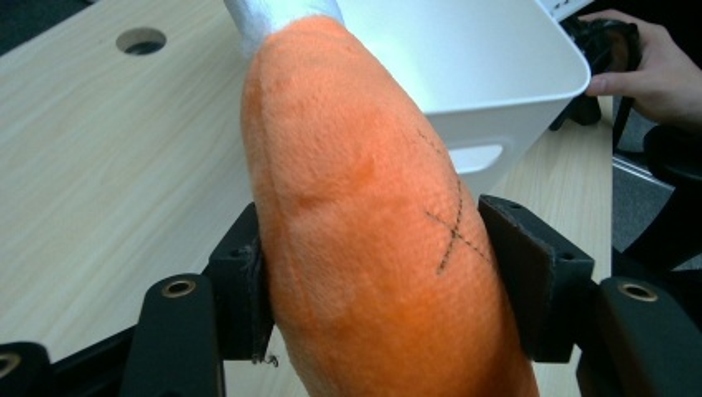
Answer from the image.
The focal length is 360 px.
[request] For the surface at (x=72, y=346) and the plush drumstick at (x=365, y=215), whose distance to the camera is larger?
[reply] the surface at (x=72, y=346)
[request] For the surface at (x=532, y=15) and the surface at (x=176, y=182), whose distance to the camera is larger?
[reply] the surface at (x=176, y=182)
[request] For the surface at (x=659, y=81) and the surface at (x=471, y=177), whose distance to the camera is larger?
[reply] the surface at (x=659, y=81)
